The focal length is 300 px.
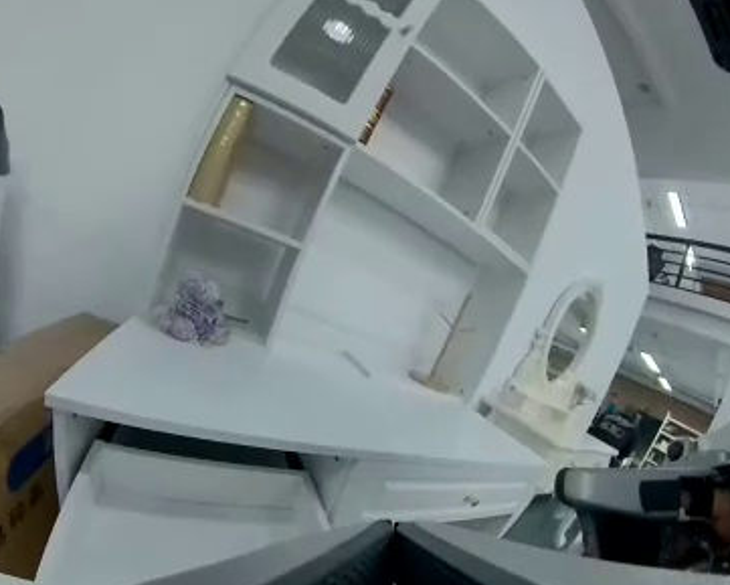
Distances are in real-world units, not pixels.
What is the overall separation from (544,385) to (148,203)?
185.5 centimetres

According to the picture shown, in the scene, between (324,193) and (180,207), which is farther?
(324,193)

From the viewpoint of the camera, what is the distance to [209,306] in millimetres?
575

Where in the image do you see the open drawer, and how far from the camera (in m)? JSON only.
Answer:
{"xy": [170, 498], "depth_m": 0.356}

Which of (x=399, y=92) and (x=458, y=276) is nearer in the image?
(x=399, y=92)

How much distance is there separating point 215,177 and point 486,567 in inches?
27.58

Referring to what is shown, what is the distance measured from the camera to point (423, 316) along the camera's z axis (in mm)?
1118

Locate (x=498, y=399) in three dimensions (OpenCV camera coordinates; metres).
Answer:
(0.646, 0.495, 1.320)

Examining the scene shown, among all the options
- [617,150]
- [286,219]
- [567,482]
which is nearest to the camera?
[567,482]

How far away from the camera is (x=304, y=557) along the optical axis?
0.061m

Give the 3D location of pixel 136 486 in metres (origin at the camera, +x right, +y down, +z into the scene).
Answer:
(-0.350, 0.263, 0.335)

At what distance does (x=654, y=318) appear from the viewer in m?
3.155

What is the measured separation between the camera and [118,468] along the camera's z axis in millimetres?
325

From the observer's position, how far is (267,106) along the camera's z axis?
60.2 centimetres

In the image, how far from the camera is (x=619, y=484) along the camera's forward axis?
0.398 ft

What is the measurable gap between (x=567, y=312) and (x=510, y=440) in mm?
1105

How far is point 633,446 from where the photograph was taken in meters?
1.947

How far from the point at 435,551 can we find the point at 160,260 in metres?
0.660
